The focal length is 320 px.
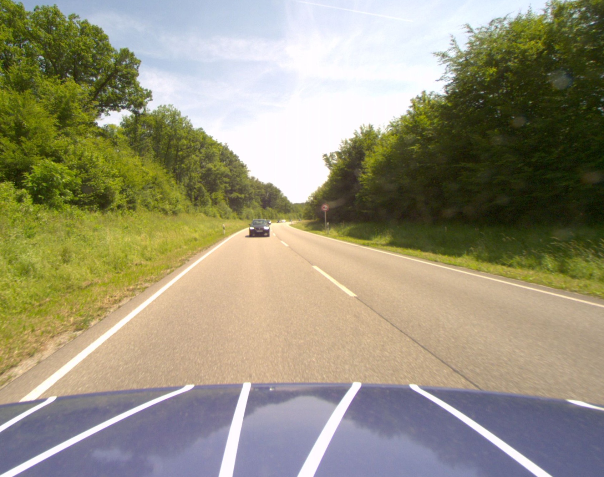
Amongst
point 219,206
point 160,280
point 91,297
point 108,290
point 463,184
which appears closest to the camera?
point 91,297

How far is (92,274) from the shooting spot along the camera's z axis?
838cm

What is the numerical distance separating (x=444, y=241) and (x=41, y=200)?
2032 centimetres

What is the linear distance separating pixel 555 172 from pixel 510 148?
7.24 ft

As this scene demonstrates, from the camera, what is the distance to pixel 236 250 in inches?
649

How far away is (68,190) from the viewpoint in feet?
50.7

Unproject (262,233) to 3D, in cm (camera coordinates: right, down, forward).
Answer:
(-372, -48, 2860)

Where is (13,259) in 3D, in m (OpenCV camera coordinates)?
(-7.83, 0.58, 7.61)

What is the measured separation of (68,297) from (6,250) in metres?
3.04

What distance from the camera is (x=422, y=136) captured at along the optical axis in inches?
1002

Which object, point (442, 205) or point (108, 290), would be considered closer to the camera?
point (108, 290)

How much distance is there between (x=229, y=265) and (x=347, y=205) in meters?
32.9

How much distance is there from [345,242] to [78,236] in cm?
1533

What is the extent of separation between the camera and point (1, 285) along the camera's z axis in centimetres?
596

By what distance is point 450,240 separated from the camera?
18.2 metres

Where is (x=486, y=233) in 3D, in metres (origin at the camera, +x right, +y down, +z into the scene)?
(8.63, -0.32, 17.55)

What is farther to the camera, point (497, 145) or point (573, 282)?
point (497, 145)

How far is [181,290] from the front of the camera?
7427mm

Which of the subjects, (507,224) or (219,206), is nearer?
(507,224)

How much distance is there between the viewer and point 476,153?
66.6 ft

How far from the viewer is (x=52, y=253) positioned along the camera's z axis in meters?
8.91

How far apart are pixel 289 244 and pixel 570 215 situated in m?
12.9

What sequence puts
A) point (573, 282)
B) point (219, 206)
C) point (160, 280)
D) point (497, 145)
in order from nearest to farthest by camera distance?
point (160, 280)
point (573, 282)
point (497, 145)
point (219, 206)
